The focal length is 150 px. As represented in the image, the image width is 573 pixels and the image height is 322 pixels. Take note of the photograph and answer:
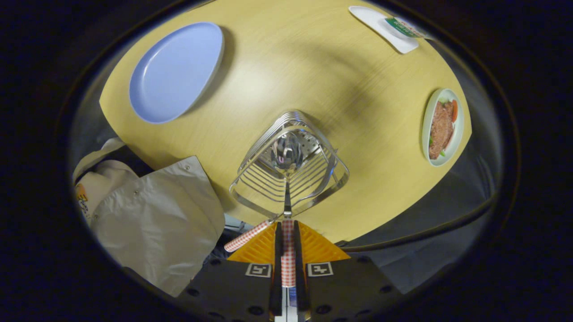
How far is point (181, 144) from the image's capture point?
8.63 inches

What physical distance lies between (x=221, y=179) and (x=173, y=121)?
16.2cm

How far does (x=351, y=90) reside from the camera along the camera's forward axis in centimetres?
16.4

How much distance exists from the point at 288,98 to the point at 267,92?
2.9 cm

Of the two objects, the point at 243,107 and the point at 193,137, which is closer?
the point at 243,107

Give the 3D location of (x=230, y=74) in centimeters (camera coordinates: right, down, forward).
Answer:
(-8.2, -14.8, 15.1)

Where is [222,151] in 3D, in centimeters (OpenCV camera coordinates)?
(-11.4, -3.1, 23.0)

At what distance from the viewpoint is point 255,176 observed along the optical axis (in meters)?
0.256

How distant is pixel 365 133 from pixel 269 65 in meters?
0.181

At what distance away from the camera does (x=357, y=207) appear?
0.316 meters

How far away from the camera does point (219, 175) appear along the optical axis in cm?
26.2

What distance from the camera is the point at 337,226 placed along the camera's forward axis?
14.47 inches

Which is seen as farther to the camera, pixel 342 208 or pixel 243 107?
pixel 342 208

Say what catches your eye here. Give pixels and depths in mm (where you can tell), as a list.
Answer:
- spoon [286,152]: 170 mm
- green card [402,28]
- blue plate [175,74]
- fork [246,237]
- wire cutlery holder [250,179]

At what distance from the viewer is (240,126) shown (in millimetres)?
203

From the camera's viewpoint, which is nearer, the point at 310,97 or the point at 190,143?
the point at 310,97

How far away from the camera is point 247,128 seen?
20.5cm

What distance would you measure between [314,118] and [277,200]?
197 millimetres
